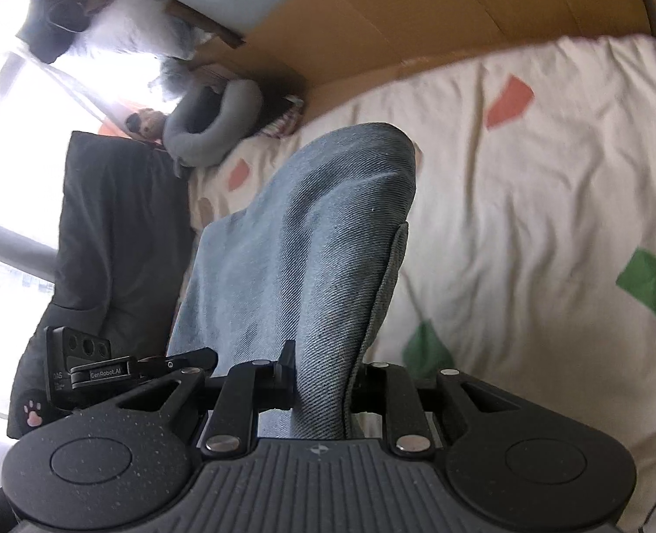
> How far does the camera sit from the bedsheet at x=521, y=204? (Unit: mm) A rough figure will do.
262
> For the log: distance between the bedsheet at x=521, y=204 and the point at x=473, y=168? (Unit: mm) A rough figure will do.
72
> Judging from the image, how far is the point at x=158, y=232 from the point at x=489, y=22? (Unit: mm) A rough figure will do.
852
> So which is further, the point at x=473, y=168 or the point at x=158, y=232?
point at x=158, y=232
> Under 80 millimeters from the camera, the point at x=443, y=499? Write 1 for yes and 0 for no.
1
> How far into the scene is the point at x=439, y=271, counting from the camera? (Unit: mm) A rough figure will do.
312
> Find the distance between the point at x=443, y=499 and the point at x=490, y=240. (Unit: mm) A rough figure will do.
279
